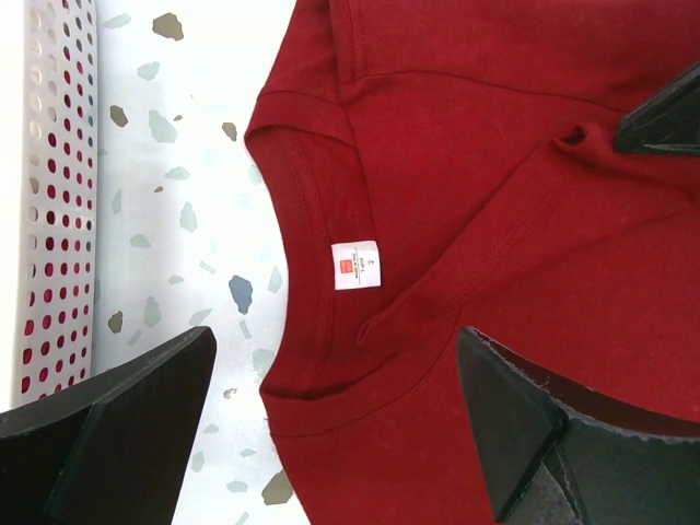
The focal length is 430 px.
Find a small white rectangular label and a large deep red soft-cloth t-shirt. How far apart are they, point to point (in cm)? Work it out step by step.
Small white rectangular label: pixel (356, 259), depth ~ 23.1 cm
Large deep red soft-cloth t-shirt: pixel (439, 130), depth ~ 23.0 cm
Gap across the image ~ 8.3 cm
Depth gap = 23.1 - 23.0 = 0.1 cm
Straight-line distance = sqrt(gap across the image**2 + depth gap**2) = sqrt(8.3**2 + 0.1**2) = 8.3 cm
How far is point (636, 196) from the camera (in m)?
0.222
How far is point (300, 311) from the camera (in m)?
0.233
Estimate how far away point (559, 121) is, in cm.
22.7
